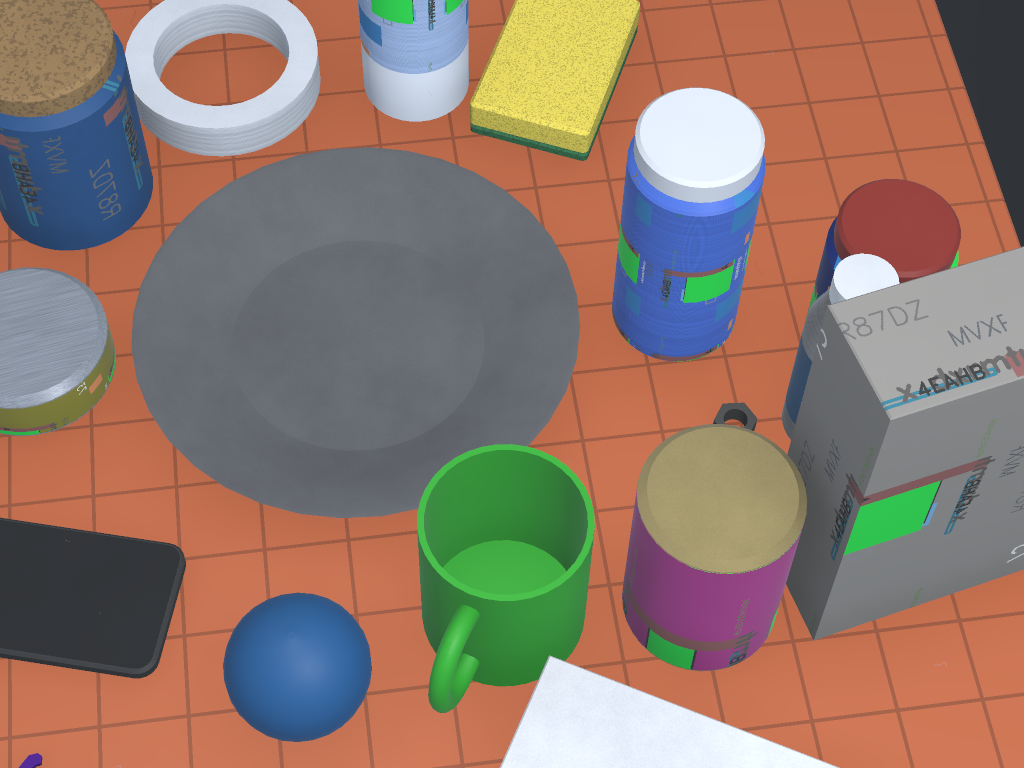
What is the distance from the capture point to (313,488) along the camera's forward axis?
0.936 meters

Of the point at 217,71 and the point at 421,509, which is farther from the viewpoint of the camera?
the point at 217,71

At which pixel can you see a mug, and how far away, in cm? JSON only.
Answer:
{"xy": [502, 548], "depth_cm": 93.4}

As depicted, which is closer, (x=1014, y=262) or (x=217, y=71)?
(x=1014, y=262)

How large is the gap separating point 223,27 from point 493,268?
234mm

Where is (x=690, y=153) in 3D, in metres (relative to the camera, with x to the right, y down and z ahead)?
(0.082, -0.106, 0.882)

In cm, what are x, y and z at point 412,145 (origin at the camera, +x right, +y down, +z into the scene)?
(-5.6, -13.3, 107.3)

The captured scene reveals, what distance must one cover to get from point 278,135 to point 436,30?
0.369 ft

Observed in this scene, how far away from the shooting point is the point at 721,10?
1132 millimetres

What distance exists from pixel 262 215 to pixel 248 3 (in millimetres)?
146

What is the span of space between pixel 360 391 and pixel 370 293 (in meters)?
0.061

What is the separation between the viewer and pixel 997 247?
3.416 feet

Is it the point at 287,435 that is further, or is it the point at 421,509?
the point at 287,435

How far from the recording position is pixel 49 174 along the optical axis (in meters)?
0.969

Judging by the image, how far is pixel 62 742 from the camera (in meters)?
0.881

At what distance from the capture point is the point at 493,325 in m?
1.002

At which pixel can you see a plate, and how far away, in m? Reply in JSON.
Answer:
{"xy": [353, 329], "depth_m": 1.001}

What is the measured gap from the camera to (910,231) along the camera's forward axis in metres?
0.922

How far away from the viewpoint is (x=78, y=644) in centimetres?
89.9
